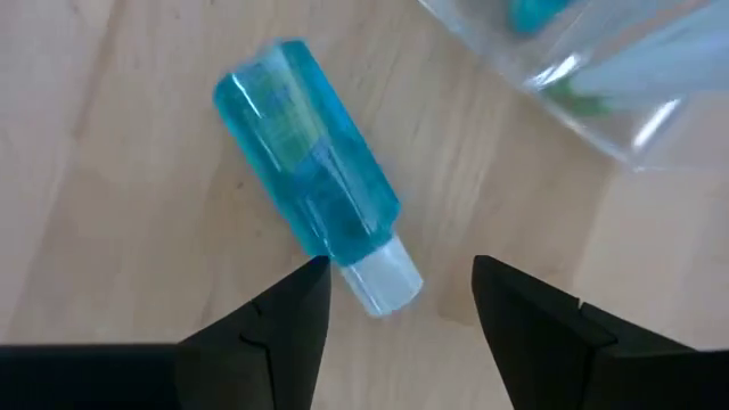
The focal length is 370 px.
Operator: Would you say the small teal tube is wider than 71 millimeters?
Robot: No
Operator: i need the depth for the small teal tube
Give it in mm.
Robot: 120 millimeters.
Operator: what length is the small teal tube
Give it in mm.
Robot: Estimated 96 millimeters.
